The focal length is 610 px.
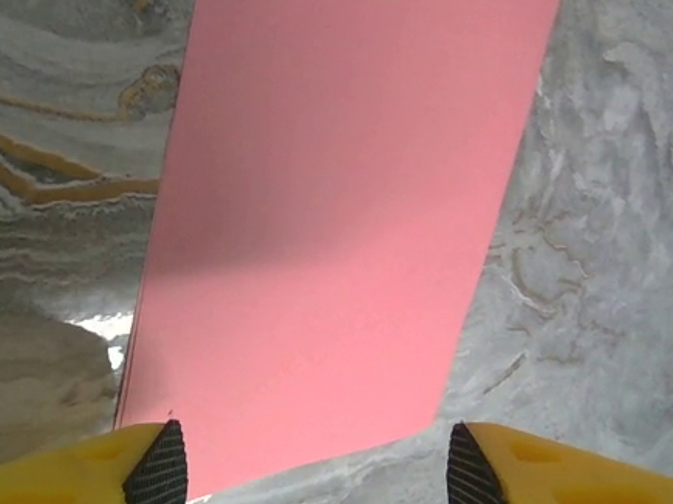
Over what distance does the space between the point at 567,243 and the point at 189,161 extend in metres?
0.148

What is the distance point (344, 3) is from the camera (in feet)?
0.324

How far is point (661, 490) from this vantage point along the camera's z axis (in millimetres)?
70

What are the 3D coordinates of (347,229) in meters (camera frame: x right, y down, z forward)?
(0.002, -0.005, 0.122)

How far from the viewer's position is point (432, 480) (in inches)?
7.67

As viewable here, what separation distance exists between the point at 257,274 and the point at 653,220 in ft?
0.677

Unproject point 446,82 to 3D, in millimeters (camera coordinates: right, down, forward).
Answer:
(23, -35, 126)

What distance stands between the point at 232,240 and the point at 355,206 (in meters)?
0.029

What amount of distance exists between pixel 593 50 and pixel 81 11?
141 mm

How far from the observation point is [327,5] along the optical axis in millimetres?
96

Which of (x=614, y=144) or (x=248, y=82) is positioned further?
(x=614, y=144)

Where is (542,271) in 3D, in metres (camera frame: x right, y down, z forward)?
(0.065, 0.006, 0.195)

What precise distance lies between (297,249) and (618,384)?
0.837 feet

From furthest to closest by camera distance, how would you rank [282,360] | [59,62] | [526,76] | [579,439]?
[579,439] → [526,76] → [282,360] → [59,62]

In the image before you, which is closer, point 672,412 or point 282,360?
point 282,360

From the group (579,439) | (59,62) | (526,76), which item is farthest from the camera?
(579,439)

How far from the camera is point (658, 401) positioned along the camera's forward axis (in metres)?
0.394

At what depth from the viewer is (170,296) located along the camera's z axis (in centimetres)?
9.7

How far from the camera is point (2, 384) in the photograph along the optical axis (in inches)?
3.22

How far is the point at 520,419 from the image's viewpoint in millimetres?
230

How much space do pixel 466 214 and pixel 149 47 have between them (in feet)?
0.308

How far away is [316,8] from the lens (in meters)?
0.095
